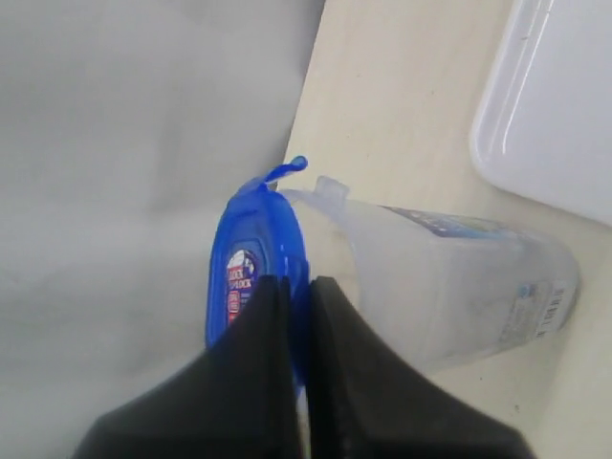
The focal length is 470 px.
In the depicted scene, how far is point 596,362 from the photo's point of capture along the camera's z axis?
24.2 centimetres

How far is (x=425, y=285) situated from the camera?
0.173 metres

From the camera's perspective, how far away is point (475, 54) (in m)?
0.308

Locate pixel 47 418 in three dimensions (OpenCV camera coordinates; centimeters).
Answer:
(-23.7, 19.4, 43.8)

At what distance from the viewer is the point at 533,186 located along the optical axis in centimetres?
27.0

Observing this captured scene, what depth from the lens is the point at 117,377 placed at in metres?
0.469

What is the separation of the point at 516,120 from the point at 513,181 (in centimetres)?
3.6

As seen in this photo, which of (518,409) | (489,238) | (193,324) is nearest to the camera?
(489,238)

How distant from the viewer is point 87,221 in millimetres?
399

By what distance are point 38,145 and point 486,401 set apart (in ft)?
1.179

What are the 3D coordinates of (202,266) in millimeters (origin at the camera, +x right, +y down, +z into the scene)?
(-104, 59, 479)

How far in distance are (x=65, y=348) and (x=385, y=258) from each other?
1.226ft

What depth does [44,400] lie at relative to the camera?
431mm

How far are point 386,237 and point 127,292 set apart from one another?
1.122ft

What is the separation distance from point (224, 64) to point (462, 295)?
309mm

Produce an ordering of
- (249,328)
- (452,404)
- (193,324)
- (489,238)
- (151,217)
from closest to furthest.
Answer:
(452,404) < (249,328) < (489,238) < (151,217) < (193,324)

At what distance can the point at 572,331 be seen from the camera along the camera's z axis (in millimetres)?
252

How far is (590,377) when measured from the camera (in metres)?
0.244

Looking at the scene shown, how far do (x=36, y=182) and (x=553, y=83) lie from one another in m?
0.364

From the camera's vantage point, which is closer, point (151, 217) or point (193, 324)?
point (151, 217)

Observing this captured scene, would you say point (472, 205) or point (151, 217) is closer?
point (472, 205)

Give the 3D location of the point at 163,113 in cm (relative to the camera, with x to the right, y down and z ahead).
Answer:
(-11.9, -8.1, 40.2)

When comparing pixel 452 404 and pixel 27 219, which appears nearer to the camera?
pixel 452 404
